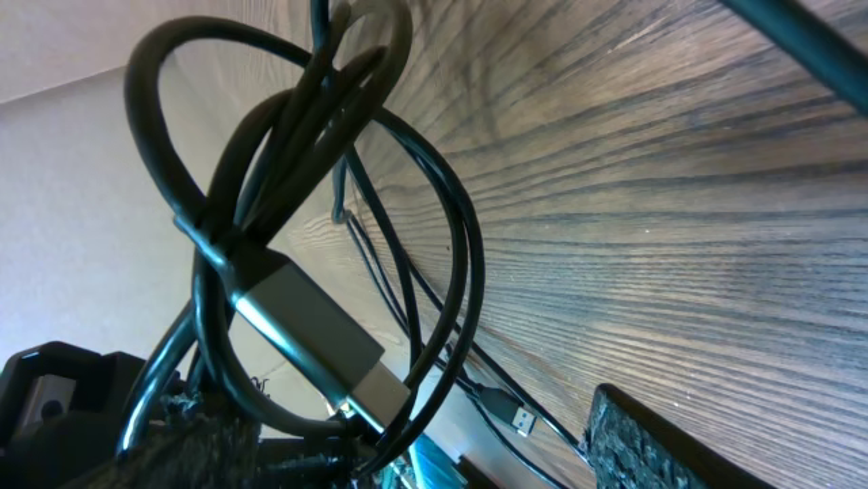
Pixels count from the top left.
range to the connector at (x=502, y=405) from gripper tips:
9.0 inches.
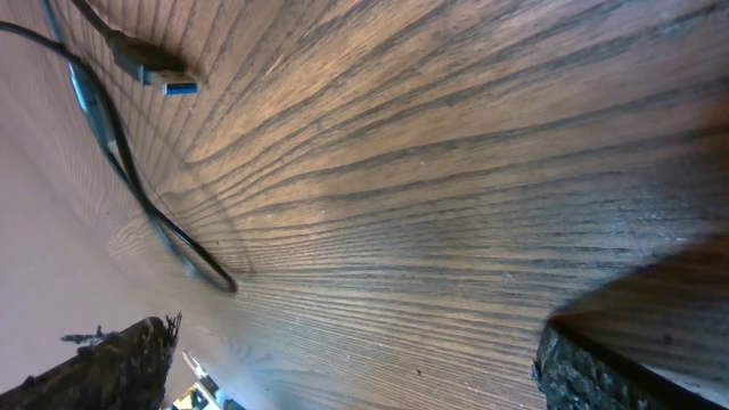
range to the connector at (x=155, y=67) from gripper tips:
4.9 inches.
